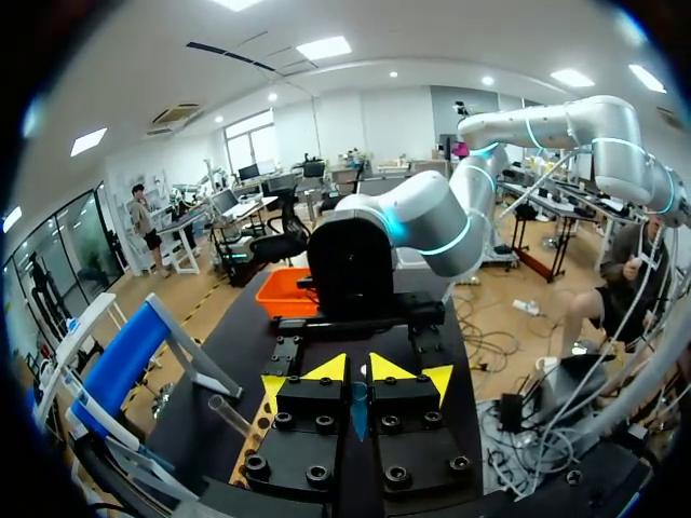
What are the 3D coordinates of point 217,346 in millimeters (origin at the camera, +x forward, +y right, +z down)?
(525, -385, 212)

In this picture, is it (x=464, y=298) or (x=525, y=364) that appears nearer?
(x=525, y=364)

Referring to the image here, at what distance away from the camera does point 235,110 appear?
3.513 meters

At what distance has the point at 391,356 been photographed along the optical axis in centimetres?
47.1

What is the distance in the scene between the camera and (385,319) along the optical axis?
18.1 centimetres

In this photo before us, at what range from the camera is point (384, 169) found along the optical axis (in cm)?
326.4

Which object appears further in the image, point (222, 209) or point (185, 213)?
point (185, 213)

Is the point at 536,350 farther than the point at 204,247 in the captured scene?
No

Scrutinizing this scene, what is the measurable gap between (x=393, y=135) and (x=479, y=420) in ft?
16.713

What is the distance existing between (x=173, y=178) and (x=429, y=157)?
5.701 meters

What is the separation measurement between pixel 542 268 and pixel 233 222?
115.70 inches

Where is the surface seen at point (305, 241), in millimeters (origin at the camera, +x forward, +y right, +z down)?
(1751, -404, -227)

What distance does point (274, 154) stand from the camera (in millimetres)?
5101

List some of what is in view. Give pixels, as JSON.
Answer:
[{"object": "tube", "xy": [356, 414]}]

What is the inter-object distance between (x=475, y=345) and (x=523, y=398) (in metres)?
0.523

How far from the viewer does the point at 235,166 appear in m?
5.301

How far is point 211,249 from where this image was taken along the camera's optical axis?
9.471ft

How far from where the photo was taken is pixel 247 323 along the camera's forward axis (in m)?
0.602
